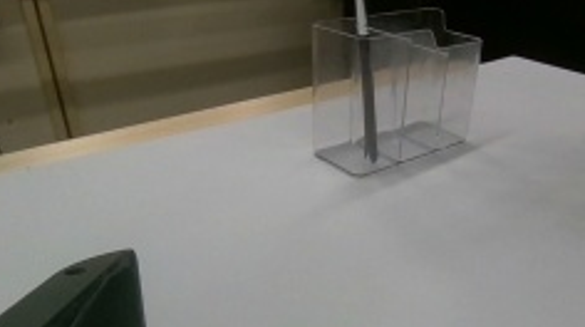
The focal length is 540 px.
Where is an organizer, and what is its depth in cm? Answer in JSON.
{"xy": [420, 58], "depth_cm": 38.1}
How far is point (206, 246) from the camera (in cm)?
31.7
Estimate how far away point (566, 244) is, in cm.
32.9
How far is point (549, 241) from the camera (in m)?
0.332
